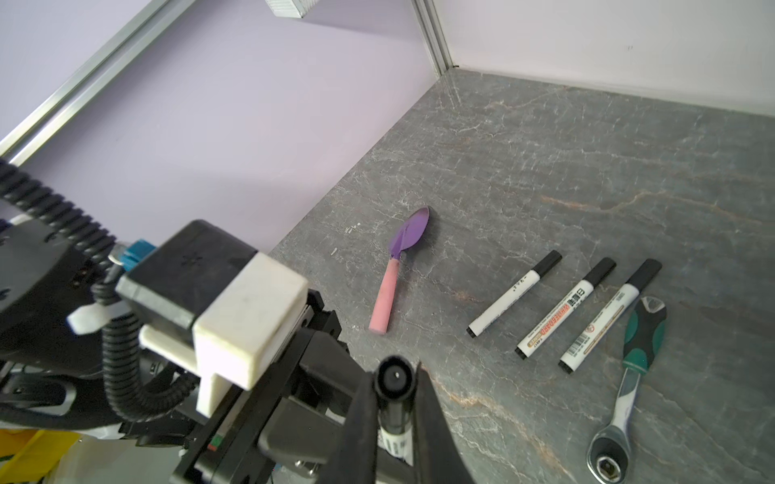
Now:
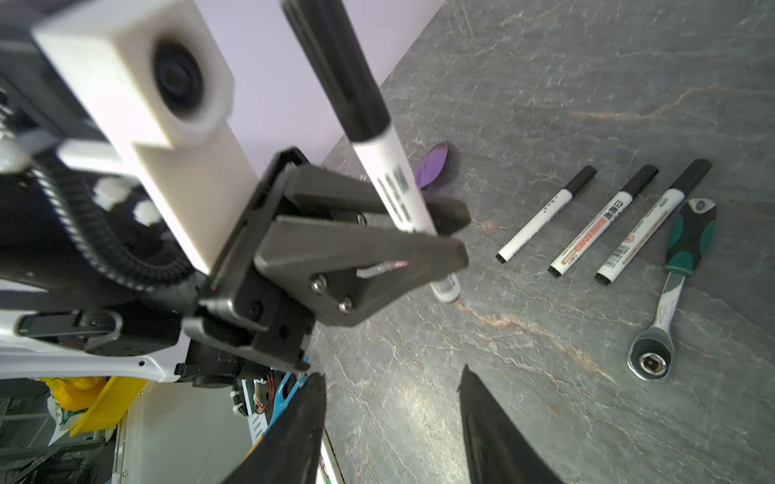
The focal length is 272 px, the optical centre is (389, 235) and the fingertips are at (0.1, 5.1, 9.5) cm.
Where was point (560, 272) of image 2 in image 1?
[525, 354]
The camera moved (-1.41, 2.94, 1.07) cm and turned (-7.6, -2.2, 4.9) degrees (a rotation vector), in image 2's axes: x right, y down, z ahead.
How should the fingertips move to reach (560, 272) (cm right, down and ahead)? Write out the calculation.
Match in image 1: (525, 354)
Lens distortion: small, but non-square pixels can throw off triangulation
Depth by eye: about 27.5 cm
Right of the camera: about 17.3 cm
Down from the camera: about 3.5 cm
From the fingertips = (right, down, depth) - fingertips = (17.3, 3.5, 27.5) - (0.1, 5.1, 9.5) = (17.2, -1.6, 18.0) cm
Between the fingers? no
